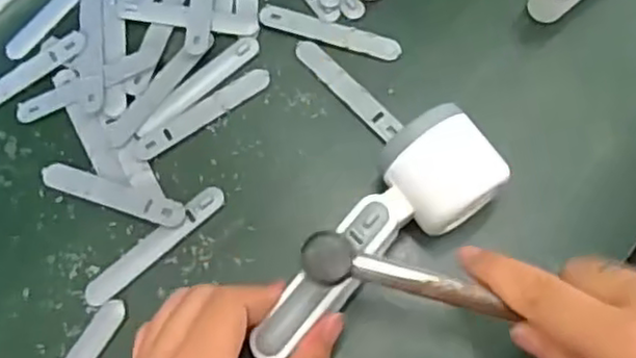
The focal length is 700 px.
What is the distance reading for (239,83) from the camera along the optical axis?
45.3 centimetres

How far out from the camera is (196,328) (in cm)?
34.6

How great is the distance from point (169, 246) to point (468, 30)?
0.234 meters

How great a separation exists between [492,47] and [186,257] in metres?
0.234

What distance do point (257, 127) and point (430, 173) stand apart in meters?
0.122

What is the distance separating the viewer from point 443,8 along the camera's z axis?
1.510 feet

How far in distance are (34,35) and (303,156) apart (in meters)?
0.203

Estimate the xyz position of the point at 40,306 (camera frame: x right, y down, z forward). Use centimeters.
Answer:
(-16.2, 7.2, 42.7)

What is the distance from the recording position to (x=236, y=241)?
42.9cm

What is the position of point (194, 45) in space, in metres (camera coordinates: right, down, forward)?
(-0.080, -0.088, 0.451)

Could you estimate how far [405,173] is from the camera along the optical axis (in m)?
0.387

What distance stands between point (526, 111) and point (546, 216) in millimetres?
66

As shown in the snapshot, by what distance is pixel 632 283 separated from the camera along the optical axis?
0.305 m

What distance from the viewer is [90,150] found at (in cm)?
44.5

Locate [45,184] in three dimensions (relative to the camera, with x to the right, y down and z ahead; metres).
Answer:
(-0.170, 0.002, 0.445)

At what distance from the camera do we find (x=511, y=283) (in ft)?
1.058

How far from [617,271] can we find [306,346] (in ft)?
0.509

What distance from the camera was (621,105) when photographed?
1.411ft
